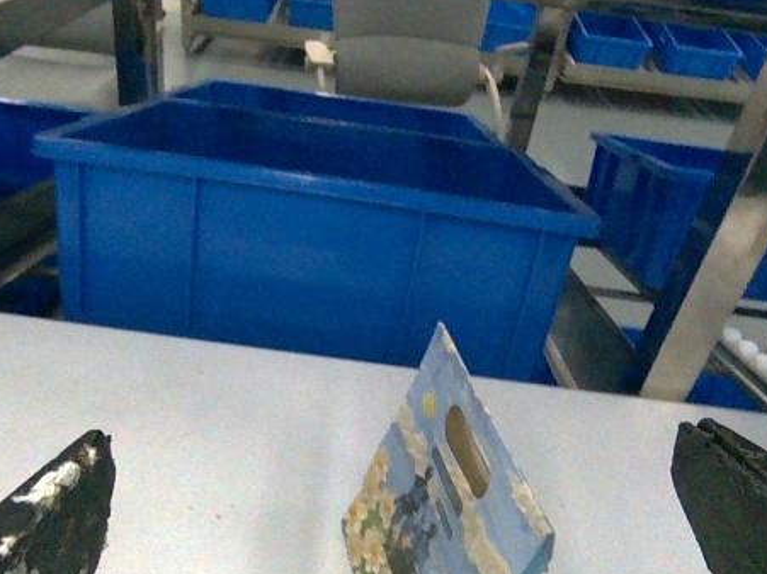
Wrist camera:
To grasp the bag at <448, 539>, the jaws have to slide right.
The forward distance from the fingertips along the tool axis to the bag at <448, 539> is 0.131m.
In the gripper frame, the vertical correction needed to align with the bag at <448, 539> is 0.176m down.
